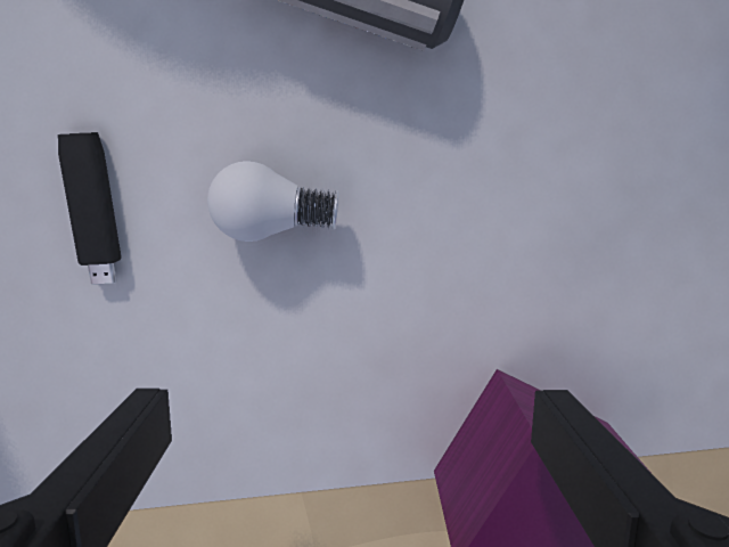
- Does the bulb seen at (264, 203) appear deeper in the image than pixel (160, 498)?
- Nope
- Relative to the camera, is pixel (408, 388) farther off than pixel (472, 496)?
- Yep
- Compute the depth of the cube seen at (504, 476) in camera coordinates. Round it.
- 15 cm
- Would the plug seen at (90, 204) be more than 30 cm from the camera in this shot?
- Nope
- How far is pixel (194, 508) from where the picture was taken? Round it.
- 20 cm
- I'd like the distance from the camera to pixel (251, 354). Round it.
- 18 cm
- how far away is pixel (262, 237) from the camera in this shot
Round it.
- 16 cm
- Tell me the distance between pixel (160, 498) and the bulb seen at (264, 203). Round it.
- 12 cm
